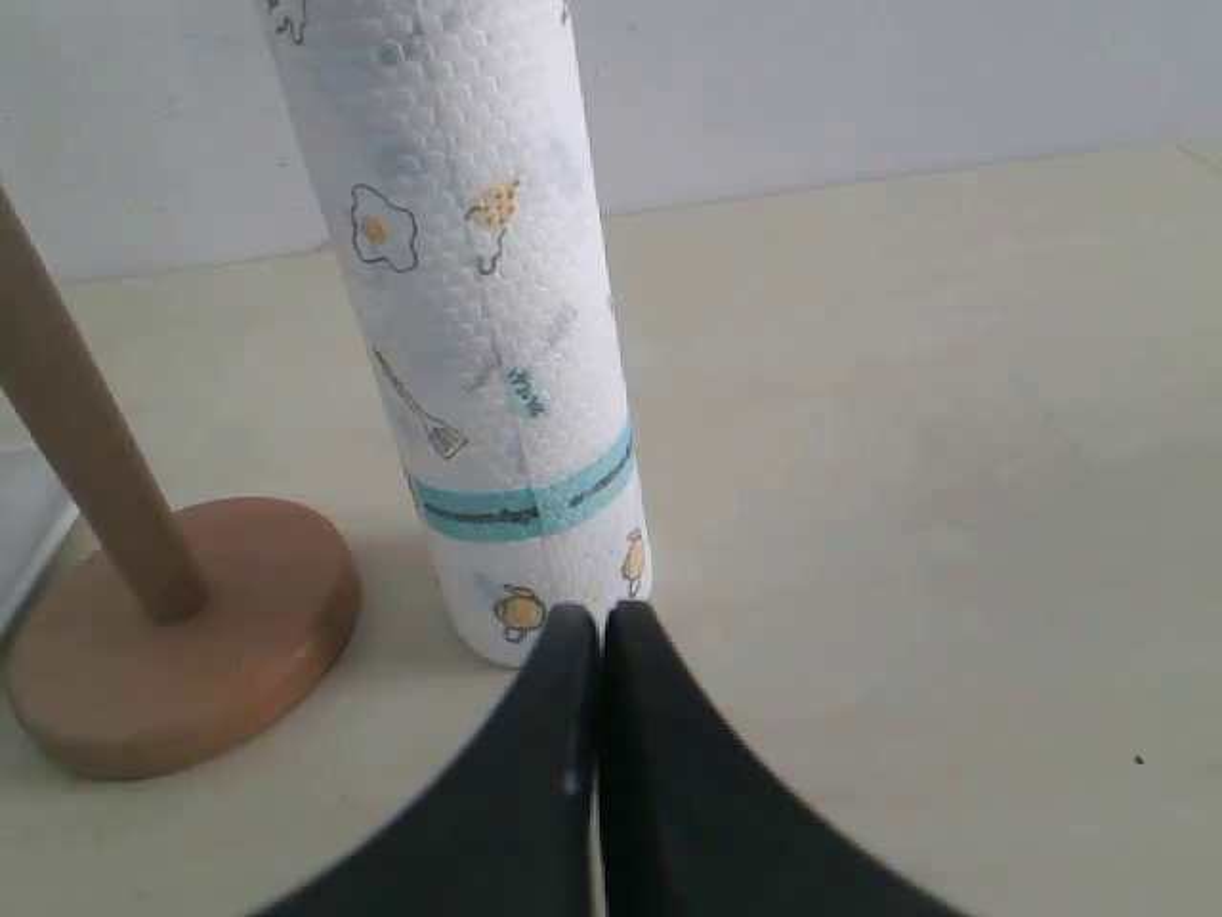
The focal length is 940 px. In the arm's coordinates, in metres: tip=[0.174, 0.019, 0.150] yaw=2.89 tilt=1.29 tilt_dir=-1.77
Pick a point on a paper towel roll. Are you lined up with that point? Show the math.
Paper towel roll: at (440, 115)
Spot straight below the gripper: below the image
Error right in the image ~ -0.037 m
Error up in the image ~ 0.157 m
Image right, in the arm's axes = (cos(yaw), sin(yaw)) = (cos(2.89), sin(2.89)) = (-0.969, 0.249)
Image up, in the arm's axes = (-sin(yaw), cos(yaw)) = (-0.249, -0.969)
Move = error right * image right + error up * image up = -0.037 * (-0.969, 0.249) + 0.157 * (-0.249, -0.969) = (-0.003, -0.161) m
New position = tip + move = (0.174, 0.019) + (-0.003, -0.161) = (0.171, -0.142) m
Length of the move = sqrt((-0.003)**2 + (-0.161)**2) = 0.161 m
Lined up (within 0.02 m)? 0.161 >= 0.02, so no
